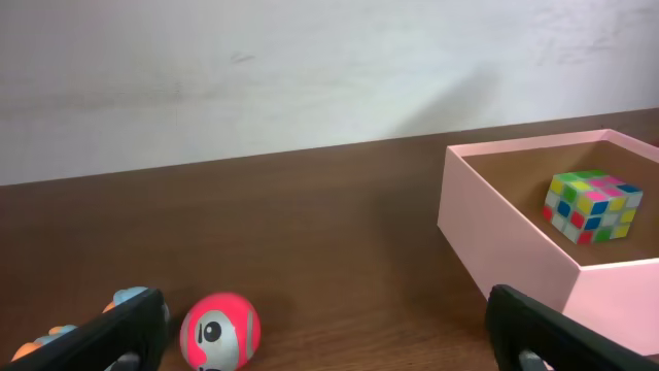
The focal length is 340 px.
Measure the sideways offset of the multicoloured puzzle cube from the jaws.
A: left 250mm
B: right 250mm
B

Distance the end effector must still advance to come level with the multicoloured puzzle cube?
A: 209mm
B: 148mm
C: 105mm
A

